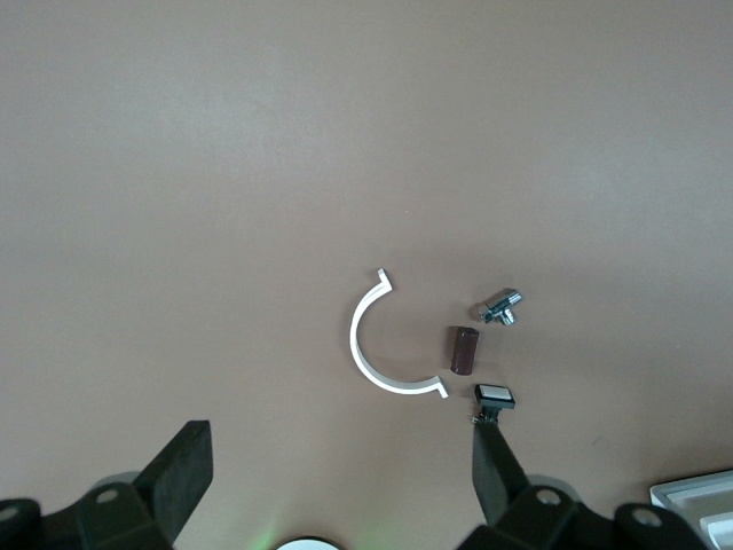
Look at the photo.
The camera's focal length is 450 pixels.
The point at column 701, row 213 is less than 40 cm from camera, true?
no
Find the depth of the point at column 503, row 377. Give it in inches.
24.9 in
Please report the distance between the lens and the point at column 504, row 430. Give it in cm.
65.1 cm
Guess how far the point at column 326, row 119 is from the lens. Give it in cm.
55.8 cm
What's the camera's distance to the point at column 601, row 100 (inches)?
21.7 in
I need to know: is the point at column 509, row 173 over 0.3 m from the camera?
yes
